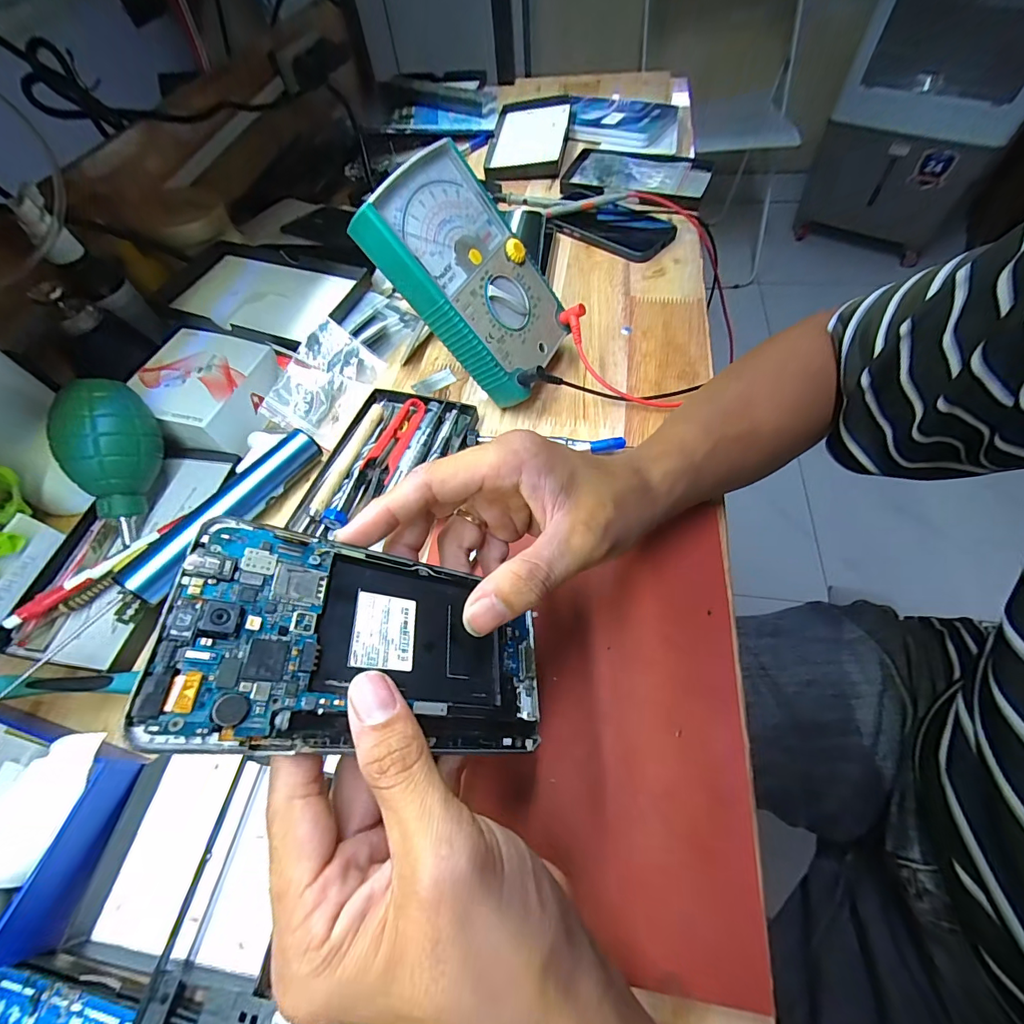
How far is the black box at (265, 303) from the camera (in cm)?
40.4
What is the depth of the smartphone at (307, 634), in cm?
17.8
